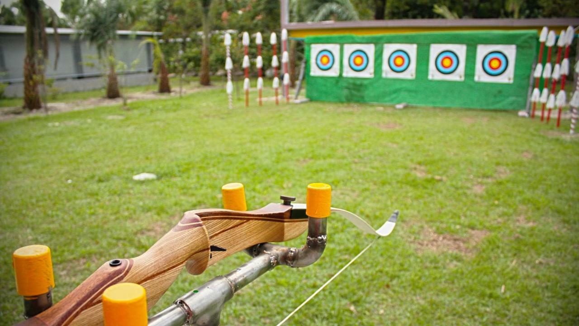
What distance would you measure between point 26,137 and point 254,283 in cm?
553

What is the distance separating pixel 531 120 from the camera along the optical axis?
704 cm

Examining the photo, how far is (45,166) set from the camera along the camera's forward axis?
4.68 m

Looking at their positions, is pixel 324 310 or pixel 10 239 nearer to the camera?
pixel 324 310

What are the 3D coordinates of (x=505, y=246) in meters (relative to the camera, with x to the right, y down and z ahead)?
(1.40, 0.54, 2.69)

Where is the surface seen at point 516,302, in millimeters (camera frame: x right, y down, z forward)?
(1171, 716, 2139)

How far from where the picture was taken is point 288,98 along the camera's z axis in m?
9.37

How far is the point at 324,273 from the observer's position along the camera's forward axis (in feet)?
7.97

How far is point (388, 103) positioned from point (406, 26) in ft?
5.57

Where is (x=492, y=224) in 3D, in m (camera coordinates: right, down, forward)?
(1.46, 0.45, 3.00)

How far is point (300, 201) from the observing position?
137 inches

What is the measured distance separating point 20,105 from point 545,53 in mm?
11924

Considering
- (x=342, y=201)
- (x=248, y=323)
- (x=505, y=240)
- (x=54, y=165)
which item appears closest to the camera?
(x=248, y=323)

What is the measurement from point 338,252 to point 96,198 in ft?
7.37

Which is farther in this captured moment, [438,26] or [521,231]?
[438,26]

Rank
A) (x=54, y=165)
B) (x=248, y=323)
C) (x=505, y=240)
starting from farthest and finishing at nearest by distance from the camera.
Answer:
(x=54, y=165)
(x=505, y=240)
(x=248, y=323)

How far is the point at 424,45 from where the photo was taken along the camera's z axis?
8352mm

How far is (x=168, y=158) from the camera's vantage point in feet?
15.9

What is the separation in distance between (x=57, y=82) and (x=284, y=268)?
46.8ft

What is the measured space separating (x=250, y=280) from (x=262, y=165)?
12.2ft

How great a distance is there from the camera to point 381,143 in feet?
17.7

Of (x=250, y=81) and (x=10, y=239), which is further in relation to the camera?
(x=250, y=81)

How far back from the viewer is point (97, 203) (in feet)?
11.5
